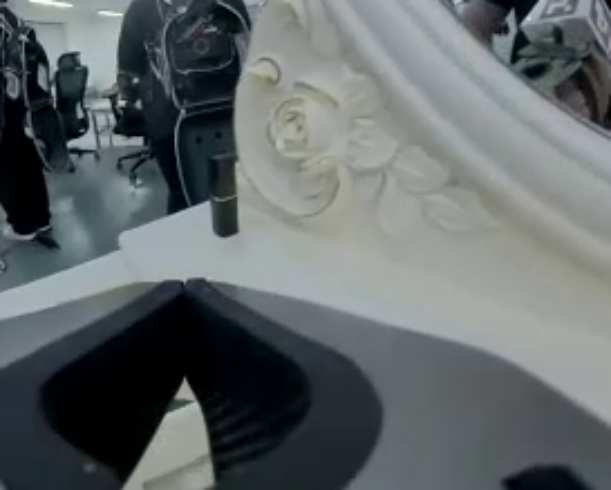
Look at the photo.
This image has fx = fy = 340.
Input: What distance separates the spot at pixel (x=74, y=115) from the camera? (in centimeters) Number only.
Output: 247.2
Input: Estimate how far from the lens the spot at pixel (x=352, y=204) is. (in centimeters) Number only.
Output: 26.1
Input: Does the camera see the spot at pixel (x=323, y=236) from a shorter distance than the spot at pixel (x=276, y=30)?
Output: No
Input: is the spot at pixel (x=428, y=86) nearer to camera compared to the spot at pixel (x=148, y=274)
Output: Yes
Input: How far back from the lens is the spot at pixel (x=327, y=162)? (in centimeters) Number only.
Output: 24.4
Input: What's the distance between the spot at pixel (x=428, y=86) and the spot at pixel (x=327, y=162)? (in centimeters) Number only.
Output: 8.8
